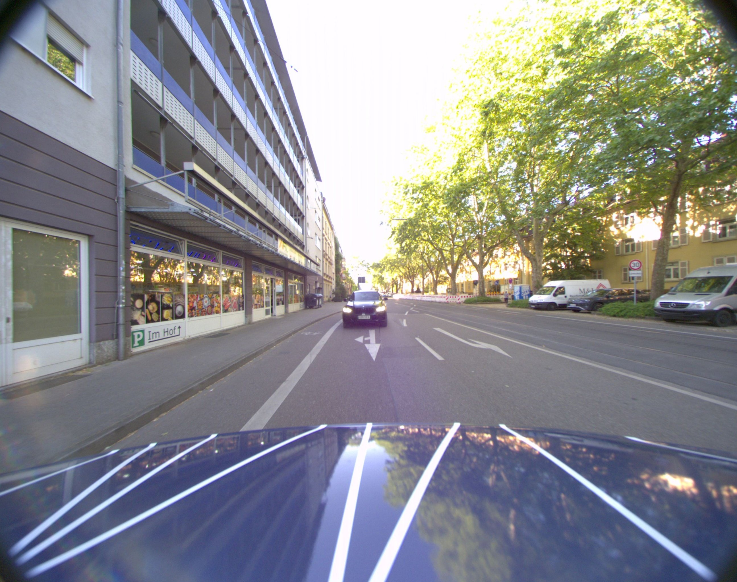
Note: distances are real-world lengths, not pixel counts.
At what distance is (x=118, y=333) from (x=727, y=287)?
2032cm

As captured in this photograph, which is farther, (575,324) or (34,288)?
(575,324)

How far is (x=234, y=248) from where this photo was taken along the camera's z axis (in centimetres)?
931

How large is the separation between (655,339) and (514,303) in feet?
55.1

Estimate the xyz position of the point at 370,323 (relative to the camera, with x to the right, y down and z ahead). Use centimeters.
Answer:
(2, 127, 1104)

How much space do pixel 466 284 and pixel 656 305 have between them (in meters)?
55.6

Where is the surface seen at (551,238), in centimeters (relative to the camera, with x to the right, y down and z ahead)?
(2251, -687, 3205)

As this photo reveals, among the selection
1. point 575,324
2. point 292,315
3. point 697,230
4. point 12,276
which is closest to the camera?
point 12,276

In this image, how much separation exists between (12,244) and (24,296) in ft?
2.61

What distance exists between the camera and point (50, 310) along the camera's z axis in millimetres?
4338

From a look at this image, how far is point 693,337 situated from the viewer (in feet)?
28.0

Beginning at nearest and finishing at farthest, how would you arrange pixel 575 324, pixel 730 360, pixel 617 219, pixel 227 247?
pixel 730 360, pixel 227 247, pixel 575 324, pixel 617 219

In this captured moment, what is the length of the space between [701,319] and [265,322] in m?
19.3

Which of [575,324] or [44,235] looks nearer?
[44,235]

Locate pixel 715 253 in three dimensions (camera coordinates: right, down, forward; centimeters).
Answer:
(2710, -321, 2029)

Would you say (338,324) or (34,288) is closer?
(34,288)

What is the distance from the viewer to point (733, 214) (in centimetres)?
1926

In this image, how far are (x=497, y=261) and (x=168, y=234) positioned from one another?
179 feet

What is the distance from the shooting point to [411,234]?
36.4 metres

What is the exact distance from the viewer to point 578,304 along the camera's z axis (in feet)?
57.9

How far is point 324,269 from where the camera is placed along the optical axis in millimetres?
36546

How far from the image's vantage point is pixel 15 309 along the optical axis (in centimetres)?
389

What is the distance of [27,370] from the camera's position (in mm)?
3989
